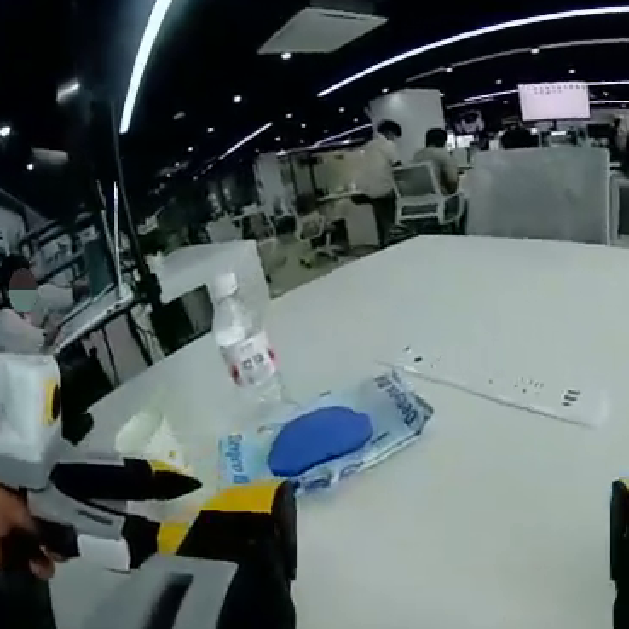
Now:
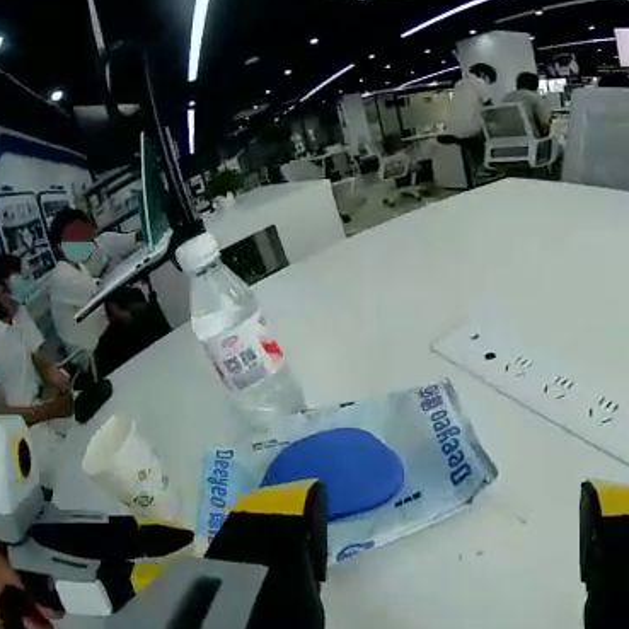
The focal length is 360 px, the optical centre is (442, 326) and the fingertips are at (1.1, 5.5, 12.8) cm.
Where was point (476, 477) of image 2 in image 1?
[421, 416]
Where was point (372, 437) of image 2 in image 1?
[347, 409]
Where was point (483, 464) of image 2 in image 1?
[424, 408]
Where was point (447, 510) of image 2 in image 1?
[405, 439]
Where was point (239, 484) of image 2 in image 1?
[252, 456]
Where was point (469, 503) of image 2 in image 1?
[419, 433]
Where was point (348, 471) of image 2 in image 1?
[333, 432]
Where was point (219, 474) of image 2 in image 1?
[234, 451]
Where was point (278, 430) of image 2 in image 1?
[276, 416]
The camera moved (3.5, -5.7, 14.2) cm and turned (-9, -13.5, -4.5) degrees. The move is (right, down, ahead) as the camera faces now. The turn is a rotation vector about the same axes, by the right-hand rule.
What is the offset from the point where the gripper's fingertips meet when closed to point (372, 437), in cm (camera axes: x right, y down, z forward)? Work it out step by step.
In image 1: (347, 409)
Lens distortion: small
With the camera's turn undone = (347, 409) rotated by (9, 13.5, 4.5) degrees = (431, 345)
Parallax in y = 345 - 437 = -92 px
Pixels from centre = 345 - 326 = 19 px
Depth = (focal length * move down - pixels from centre * move ahead) / parallax = (360 * (-5.7) - 19 * 14.2) / (-92) = (-2052 - 269.8) / (-92) = -2321.8 / (-92) = 25.2 cm
Right of the camera: about -5.1 cm
Down from the camera: about 8.1 cm
From the fingertips = (right, down, depth) - fingertips = (-5.1, 8.1, 25.2) - (1.1, 5.5, 12.8) = (-6.2, 2.6, 12.4) cm
Would closing now pinch that exact spot? no
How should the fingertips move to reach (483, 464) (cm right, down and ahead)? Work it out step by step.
In image 1: (424, 408)
Lens distortion: small
With the camera's turn undone = (424, 408) rotated by (9, 13.5, 4.5) degrees = (505, 352)
Parallax in y = 352 - 464 = -112 px
Pixels from centre = 352 - 326 = 26 px
Depth = (focal length * move down - pixels from centre * move ahead) / parallax = (360 * (-5.7) - 26 * 14.2) / (-112) = (-2052 - 369.2) / (-112) = -2421.2 / (-112) = 21.6 cm
Right of the camera: about 2.6 cm
Down from the camera: about 8.8 cm
From the fingertips = (right, down, depth) - fingertips = (2.6, 8.8, 21.6) - (1.1, 5.5, 12.8) = (1.5, 3.3, 8.8) cm
Would closing now pinch that exact spot? no
